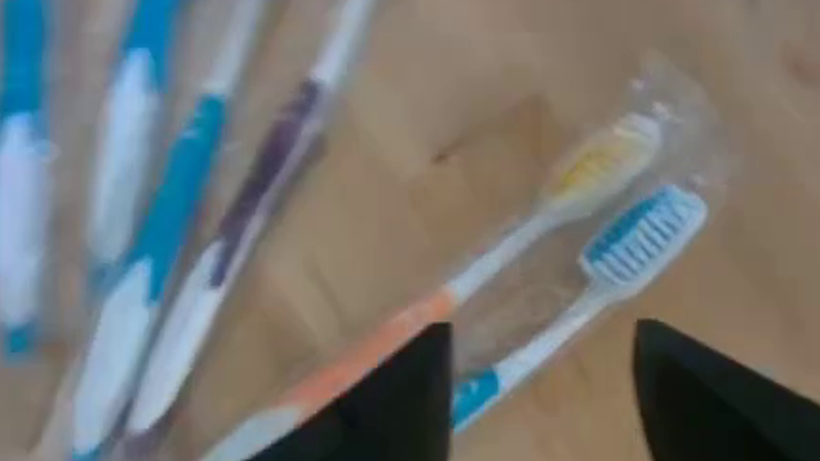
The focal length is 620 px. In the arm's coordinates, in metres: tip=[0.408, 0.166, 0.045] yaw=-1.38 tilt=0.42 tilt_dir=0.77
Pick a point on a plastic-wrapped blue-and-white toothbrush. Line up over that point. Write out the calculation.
Plastic-wrapped blue-and-white toothbrush: pixel (628, 254)
Going straight down, the gripper lands at: (585, 319)
Offset right in the image ≈ 0.011 m
Offset up in the image ≈ 0.017 m
Image right, in the arm's axes = (cos(yaw), sin(yaw)) = (cos(-1.38), sin(-1.38)) = (0.190, -0.982)
Image up, in the arm's axes = (-sin(yaw), cos(yaw)) = (0.982, 0.190)
Move = offset right × image right + offset up × image up = 0.011 × (0.190, -0.982) + 0.017 × (0.982, 0.190) = (0.019, -0.008) m
Target = tip + move = (0.408, 0.166) + (0.019, -0.008) = (0.427, 0.158) m
Length of the move = √(0.019² + (-0.008)²) = 0.021 m
Lined up already (within 0.02 m)? 0.021 ≥ 0.02, so no
